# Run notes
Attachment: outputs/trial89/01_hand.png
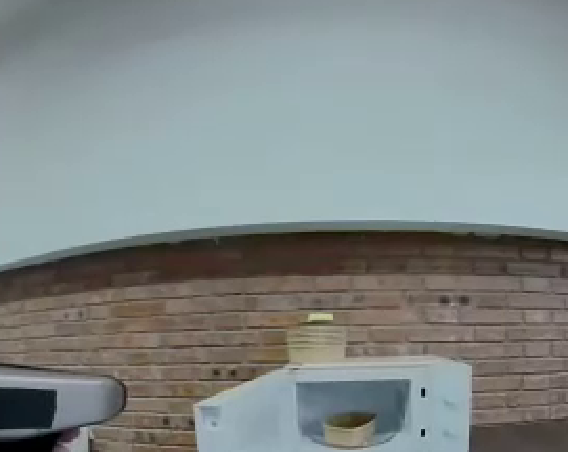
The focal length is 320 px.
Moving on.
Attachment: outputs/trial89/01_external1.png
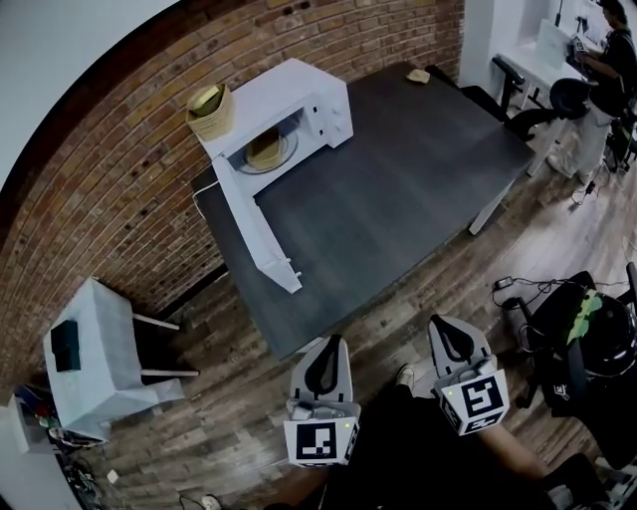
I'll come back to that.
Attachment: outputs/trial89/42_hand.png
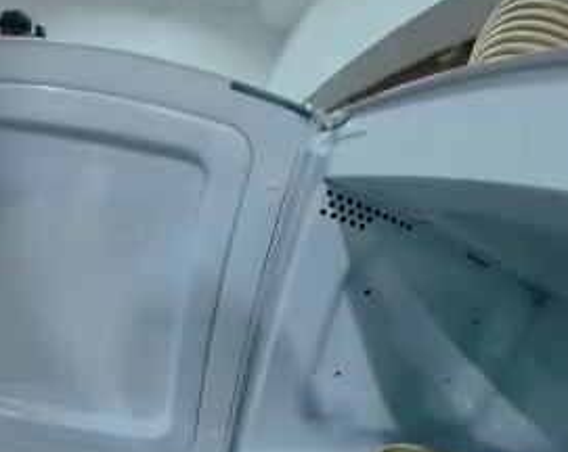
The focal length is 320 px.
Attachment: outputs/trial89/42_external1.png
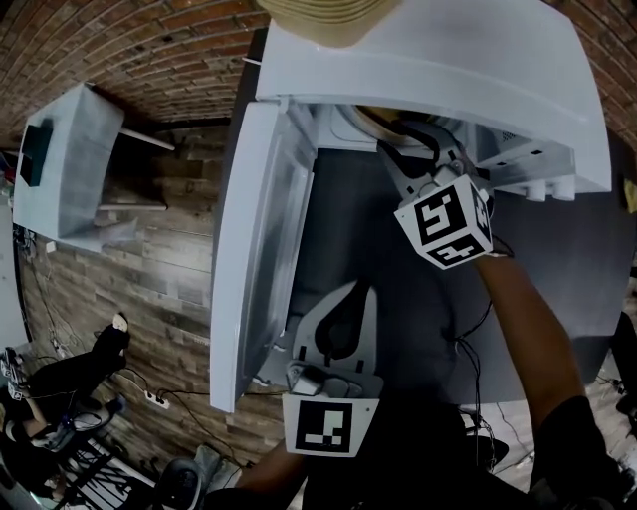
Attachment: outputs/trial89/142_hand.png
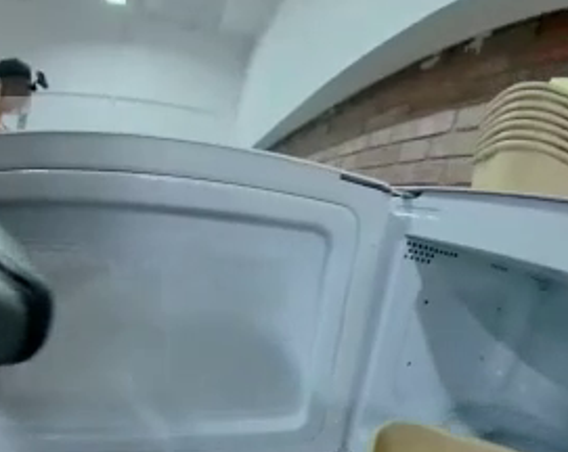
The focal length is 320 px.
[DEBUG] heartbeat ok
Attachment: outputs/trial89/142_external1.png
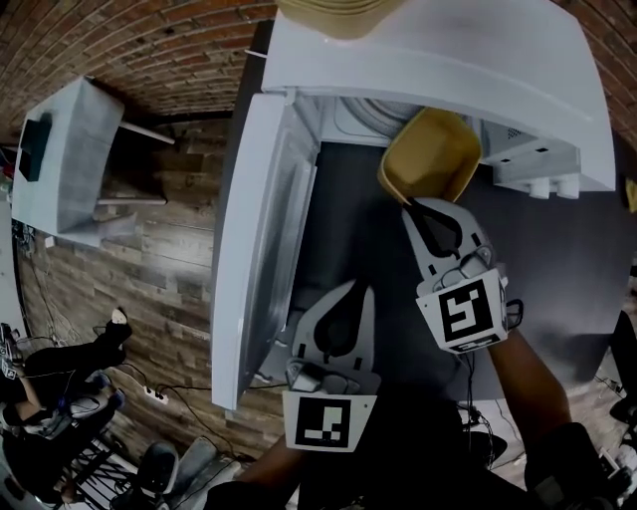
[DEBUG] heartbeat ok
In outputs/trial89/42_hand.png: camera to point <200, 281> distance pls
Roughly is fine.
I'd estimate 7 inches.
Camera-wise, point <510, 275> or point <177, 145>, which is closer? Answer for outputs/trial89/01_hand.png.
Point <510, 275> is closest.
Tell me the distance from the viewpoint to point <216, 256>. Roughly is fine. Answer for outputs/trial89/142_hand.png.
About 8 inches.
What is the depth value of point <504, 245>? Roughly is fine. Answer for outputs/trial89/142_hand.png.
About 5 inches from the camera.
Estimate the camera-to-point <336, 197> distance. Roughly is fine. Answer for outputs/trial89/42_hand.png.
The camera is 6 inches from point <336, 197>.
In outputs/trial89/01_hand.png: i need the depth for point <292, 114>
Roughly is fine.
It's about 43 inches away.
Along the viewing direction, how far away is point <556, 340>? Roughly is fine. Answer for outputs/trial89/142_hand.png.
Looks like 11 inches.
